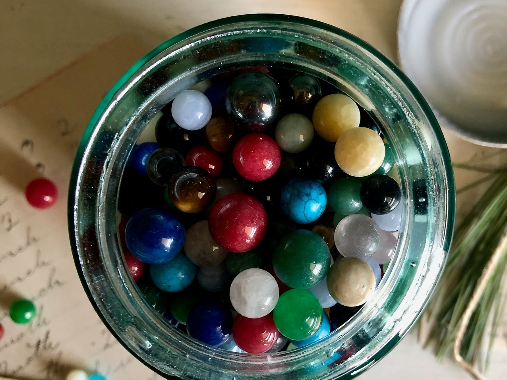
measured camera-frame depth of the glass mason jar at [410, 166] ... 16.6 cm.
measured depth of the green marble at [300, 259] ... 15.2 cm.
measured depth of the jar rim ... 15.6 cm.
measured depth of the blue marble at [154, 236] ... 15.5 cm.
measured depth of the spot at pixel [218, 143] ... 16.4 cm.
